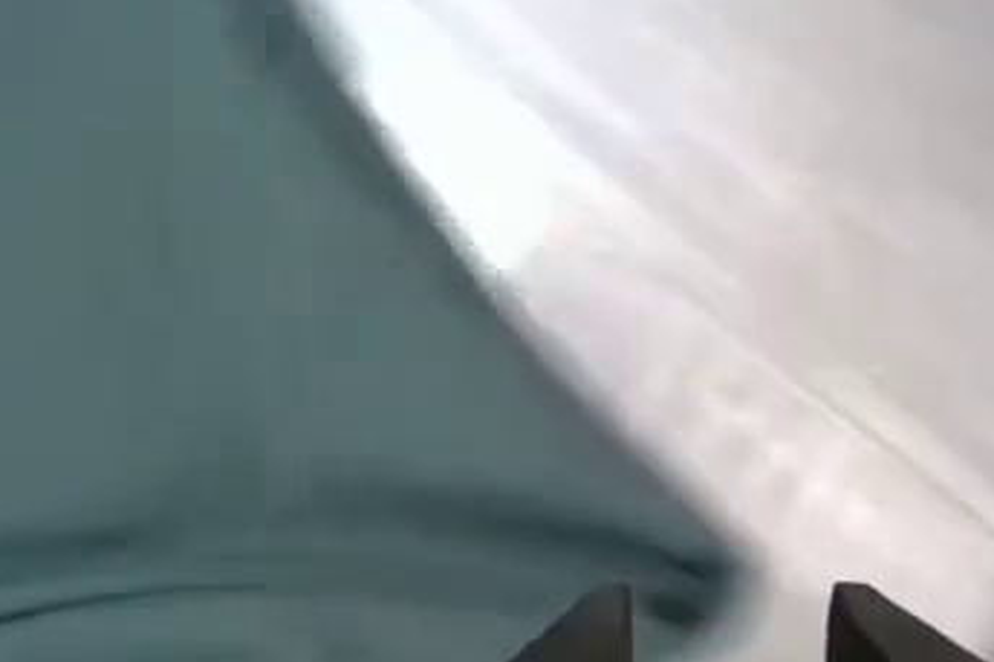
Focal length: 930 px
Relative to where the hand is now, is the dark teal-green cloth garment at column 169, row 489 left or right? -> left
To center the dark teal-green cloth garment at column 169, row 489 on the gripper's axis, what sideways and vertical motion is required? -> left: 0.13 m / down: 0.03 m
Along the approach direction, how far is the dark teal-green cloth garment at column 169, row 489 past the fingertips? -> approx. 0.12 m
